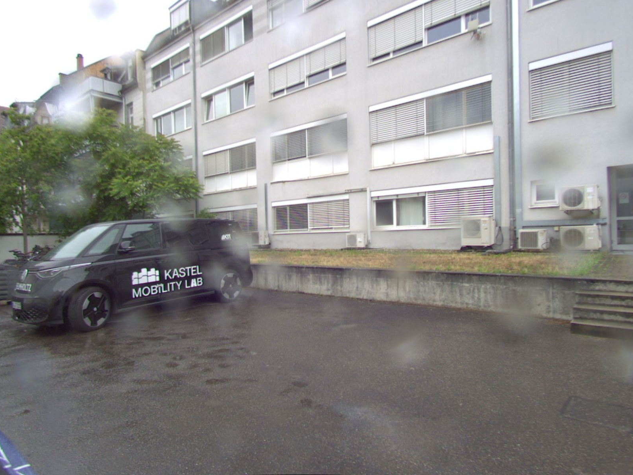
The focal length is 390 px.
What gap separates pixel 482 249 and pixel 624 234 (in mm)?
3731

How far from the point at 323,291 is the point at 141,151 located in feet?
46.1

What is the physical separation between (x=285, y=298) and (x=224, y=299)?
1.45 m

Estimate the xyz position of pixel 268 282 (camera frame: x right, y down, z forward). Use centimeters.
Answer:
(-126, 116, 1034)

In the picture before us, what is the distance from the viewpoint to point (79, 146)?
17.2m

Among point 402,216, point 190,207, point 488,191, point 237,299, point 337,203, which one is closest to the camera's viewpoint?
point 237,299

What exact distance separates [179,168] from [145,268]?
13314 millimetres

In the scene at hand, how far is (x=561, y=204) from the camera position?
1104cm

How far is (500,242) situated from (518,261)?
330 cm

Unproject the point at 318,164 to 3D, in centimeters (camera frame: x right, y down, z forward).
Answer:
(7, -296, 1643)

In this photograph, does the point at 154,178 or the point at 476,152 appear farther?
the point at 154,178

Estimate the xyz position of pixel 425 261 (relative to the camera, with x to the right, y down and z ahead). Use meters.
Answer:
(2.58, 0.55, 9.46)

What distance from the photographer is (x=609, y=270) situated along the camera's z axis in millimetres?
6623

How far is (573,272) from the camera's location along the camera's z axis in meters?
6.43

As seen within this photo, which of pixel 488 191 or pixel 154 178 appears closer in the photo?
pixel 488 191

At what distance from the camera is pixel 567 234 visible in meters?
10.5

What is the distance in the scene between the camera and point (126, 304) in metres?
7.03

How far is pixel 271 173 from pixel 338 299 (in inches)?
411

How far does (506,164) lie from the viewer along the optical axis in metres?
11.8

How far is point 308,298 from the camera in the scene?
9.25 m

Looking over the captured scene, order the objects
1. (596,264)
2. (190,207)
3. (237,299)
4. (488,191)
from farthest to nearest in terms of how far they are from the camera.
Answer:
(190,207) → (488,191) → (237,299) → (596,264)

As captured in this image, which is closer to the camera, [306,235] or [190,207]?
[306,235]

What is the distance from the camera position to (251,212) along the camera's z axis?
19.1m
